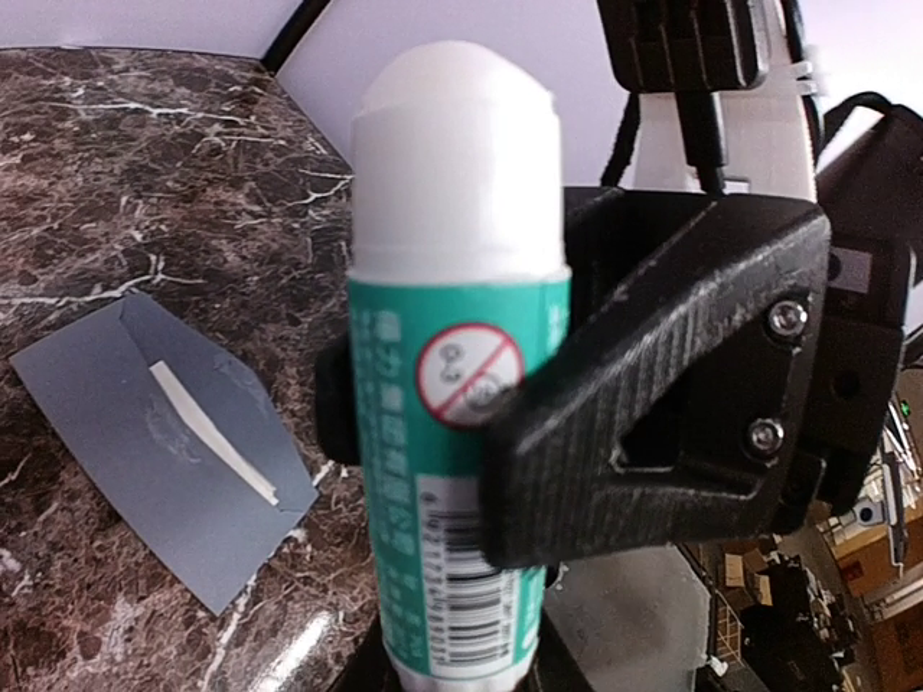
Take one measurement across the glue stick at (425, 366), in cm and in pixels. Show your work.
Real span ~ 1.9 cm
Edge pixels: (354, 366), (537, 366)
Span in the image = 537 - 354 = 183 px
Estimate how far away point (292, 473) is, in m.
0.36
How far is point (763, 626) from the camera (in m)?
2.39
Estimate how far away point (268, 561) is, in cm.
30.8
